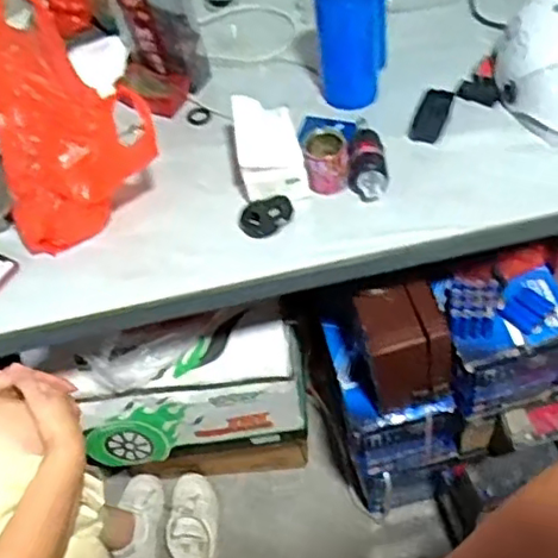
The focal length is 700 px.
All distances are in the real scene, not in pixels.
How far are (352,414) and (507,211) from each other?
0.472 metres

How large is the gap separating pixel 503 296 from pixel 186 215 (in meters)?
0.538

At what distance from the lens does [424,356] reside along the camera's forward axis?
1.098m

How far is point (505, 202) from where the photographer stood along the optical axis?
3.364ft

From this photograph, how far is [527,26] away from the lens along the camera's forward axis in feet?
3.696

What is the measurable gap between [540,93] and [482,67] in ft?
0.431

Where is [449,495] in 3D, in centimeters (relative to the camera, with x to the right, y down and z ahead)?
(37.2, 47.4, 143.7)

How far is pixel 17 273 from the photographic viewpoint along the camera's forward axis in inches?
41.45

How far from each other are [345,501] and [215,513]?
0.289m

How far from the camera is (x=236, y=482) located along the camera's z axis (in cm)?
158.3

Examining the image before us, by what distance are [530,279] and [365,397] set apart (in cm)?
36.2

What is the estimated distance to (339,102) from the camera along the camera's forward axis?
49.12 inches

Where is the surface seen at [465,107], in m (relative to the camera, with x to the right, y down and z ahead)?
(0.314, -0.275, 1.183)

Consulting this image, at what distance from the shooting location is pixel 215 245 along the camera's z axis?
1060mm

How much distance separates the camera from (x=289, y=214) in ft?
3.496

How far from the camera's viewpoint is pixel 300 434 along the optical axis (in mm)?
1397

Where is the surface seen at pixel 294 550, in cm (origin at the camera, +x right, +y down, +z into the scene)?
(3.4, 60.1, 147.8)

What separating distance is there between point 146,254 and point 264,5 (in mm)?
624
